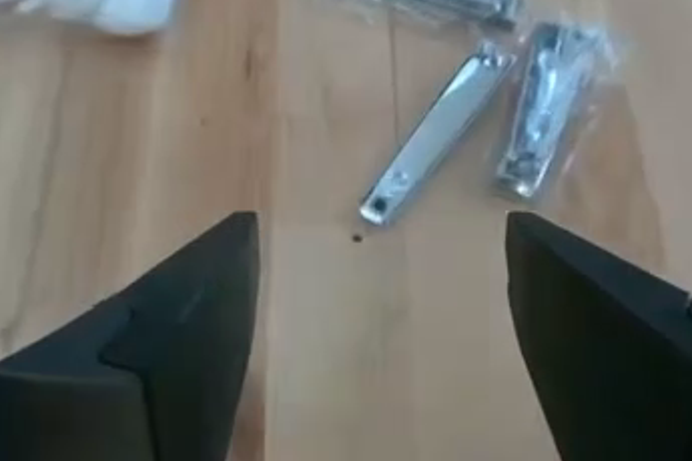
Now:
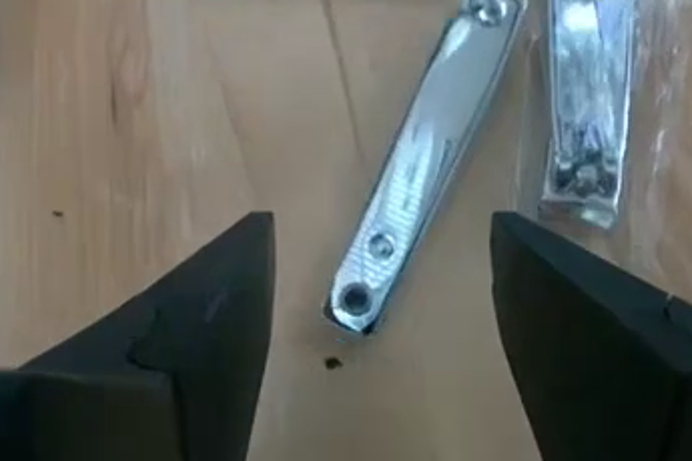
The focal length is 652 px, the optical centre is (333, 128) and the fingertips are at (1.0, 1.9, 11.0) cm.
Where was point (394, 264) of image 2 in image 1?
[405, 190]
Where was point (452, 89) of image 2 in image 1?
[460, 99]
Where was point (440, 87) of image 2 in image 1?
[453, 97]
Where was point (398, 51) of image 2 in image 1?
[431, 70]
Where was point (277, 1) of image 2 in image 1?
[362, 22]
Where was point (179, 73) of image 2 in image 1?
[292, 53]
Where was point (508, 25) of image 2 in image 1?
[501, 70]
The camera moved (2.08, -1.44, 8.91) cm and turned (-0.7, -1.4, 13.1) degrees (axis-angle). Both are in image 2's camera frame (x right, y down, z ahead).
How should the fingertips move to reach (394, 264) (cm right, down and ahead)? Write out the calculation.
Same point in image 1: (405, 190)
Lens distortion: small
Corrected for the turn = (405, 190) rotated by (0.7, 1.4, -13.1) degrees = (432, 162)
Disparity in y = 162 - 264 = -102 px
Pixels from centre = 162 - 128 = 34 px
Depth = (focal length * move down - pixels from centre * move ahead) / disparity = (652 * (-1.44) - 34 * 8.91) / (-102) = (-938.88 - 302.94) / (-102) = -1241.82 / (-102) = 12.2 cm
Right of the camera = (x - centre x) * depth / focal length = (394 - 333) * 12.2 / 652 = 1.1 cm
Down from the camera = (y - centre y) * depth / focal length = (264 - 128) * 12.2 / 652 = 2.5 cm
Offset = (right, down, depth) - fingertips = (1.1, 2.5, 12.2) - (1.0, 1.9, 11.0) = (0.1, 0.6, 1.2) cm
Between the fingers? maybe
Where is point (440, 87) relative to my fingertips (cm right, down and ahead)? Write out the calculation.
Same point in image 1: (453, 97)
Lens distortion: small
Corrected for the turn = (453, 97) rotated by (0.7, 1.4, -13.1) degrees = (458, 61)
Disparity in y = 61 - 87 = -26 px
Pixels from centre = 61 - 128 = -67 px
Depth = (focal length * move down - pixels from centre * move ahead) / disparity = (652 * (-1.44) - (-67) * 8.91) / (-26) = (-938.88 - (-596.97)) / (-26) = -341.91 / (-26) = 13.2 cm
Right of the camera = (x - centre x) * depth / focal length = (440 - 333) * 13.2 / 652 = 2.2 cm
Down from the camera = (y - centre y) * depth / focal length = (87 - 128) * 13.2 / 652 = -0.8 cm
Offset = (right, down, depth) - fingertips = (2.2, -0.8, 13.2) - (1.0, 1.9, 11.0) = (1.2, -2.7, 2.2) cm
Between the fingers? no
